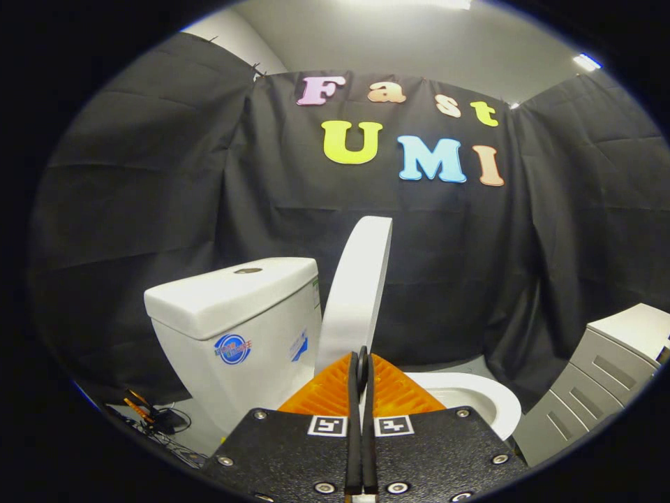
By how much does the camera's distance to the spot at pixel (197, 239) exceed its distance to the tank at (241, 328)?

65.4cm

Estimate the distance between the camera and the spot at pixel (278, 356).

28.9cm

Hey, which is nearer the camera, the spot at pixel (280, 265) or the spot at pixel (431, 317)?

The spot at pixel (280, 265)

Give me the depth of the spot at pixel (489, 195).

106.7cm

